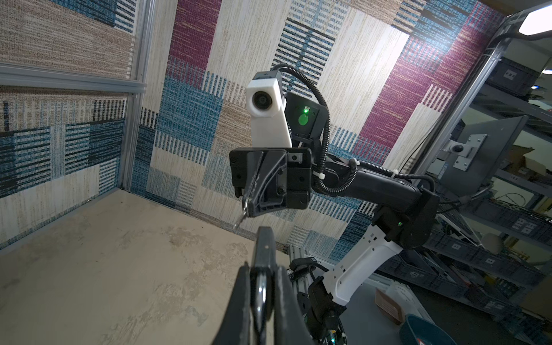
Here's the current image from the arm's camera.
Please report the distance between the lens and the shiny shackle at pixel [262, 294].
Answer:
0.073 meters.
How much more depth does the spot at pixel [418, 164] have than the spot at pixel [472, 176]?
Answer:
0.107 meters.
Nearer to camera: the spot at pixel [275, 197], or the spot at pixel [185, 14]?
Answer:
The spot at pixel [275, 197].
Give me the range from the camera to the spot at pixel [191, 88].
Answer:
0.669 meters.
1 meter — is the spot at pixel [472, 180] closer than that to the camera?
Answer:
Yes.
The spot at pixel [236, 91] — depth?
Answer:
0.659 meters.
